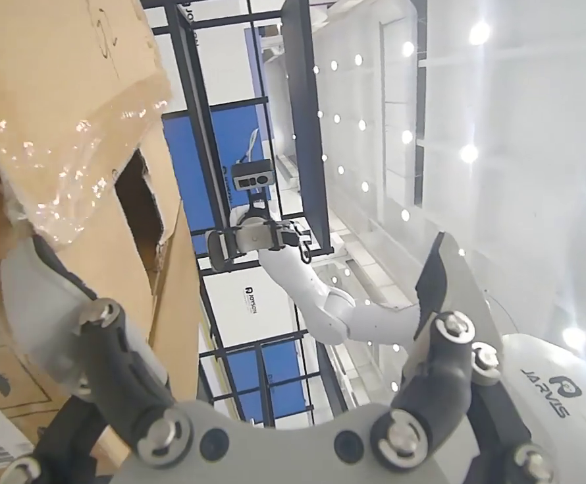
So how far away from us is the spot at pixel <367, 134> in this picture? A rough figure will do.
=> Its depth is about 6.0 m.
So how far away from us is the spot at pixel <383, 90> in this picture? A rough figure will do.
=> Its depth is about 5.3 m.
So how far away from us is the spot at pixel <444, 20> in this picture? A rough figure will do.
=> Its depth is about 4.1 m.
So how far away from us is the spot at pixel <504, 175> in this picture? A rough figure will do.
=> Its depth is about 4.2 m.
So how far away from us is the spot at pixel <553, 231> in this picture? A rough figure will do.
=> Its depth is about 3.8 m.
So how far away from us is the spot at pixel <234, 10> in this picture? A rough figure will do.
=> Its depth is about 2.5 m.
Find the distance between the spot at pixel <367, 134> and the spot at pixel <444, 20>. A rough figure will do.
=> Best guess: 2.2 m.
